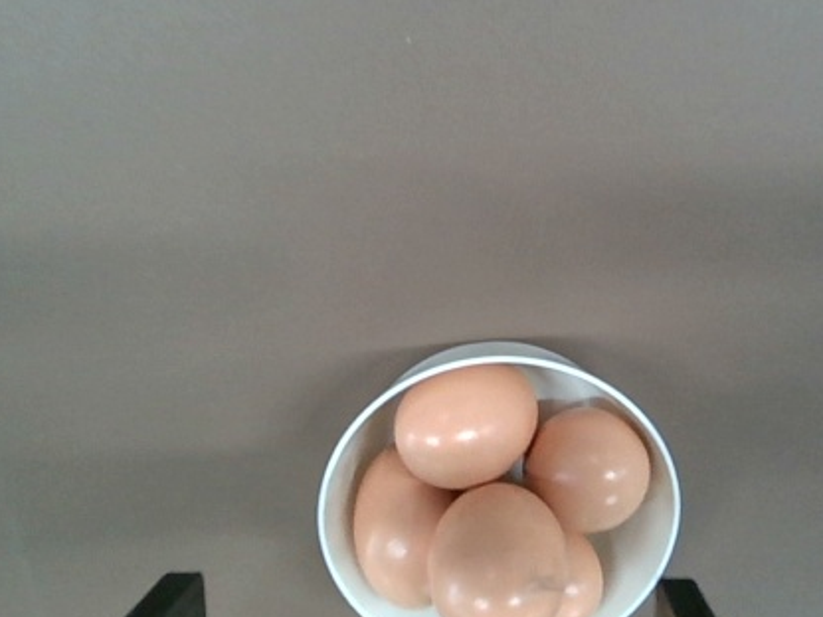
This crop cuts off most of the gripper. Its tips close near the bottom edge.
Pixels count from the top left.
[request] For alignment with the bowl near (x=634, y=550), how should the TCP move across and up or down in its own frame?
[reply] 0.063 m to the right and 0.034 m down
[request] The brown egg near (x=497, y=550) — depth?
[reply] around 0.222 m
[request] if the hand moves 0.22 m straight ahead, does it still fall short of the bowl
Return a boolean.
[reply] false
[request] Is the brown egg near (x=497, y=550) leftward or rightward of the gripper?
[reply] right
